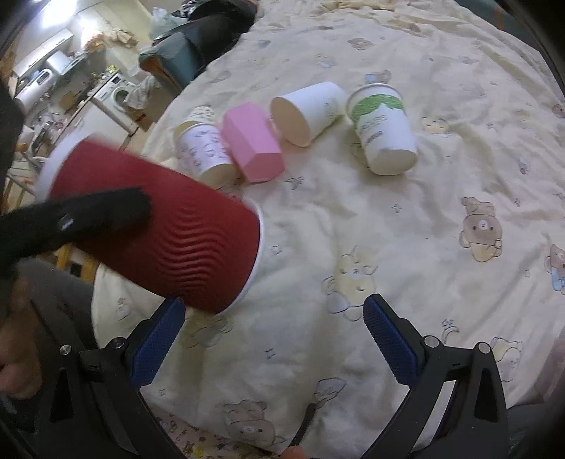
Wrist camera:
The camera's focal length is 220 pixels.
- From where this photo was taken, how far away is the surface at (426,344)?
- 0.060 m
- the surface at (160,102) further from lens than the surface at (414,241)
True or false?
- True
- camera to the surface at (380,136) distance pls
- 0.170 m
- distance from camera to the surface at (277,352)?
- 0.166 m
